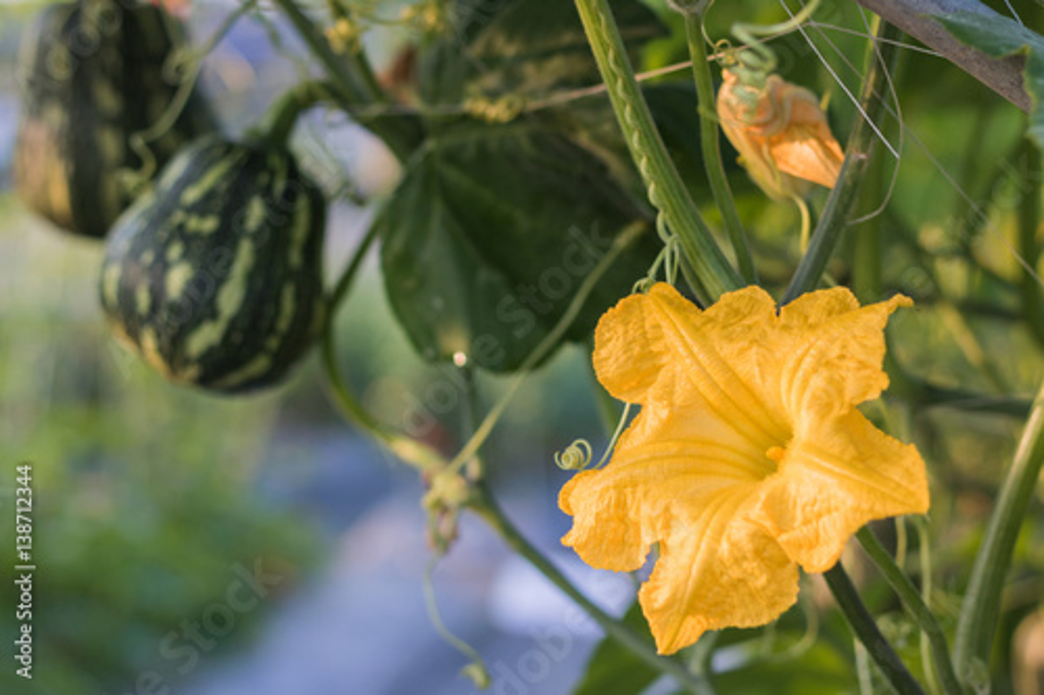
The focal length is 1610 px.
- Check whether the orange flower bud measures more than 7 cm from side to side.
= No
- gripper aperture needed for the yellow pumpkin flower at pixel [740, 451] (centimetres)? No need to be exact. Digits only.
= 11
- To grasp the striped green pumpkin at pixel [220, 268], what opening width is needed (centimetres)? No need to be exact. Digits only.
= 11
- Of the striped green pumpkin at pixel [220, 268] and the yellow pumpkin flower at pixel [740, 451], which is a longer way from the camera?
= striped green pumpkin
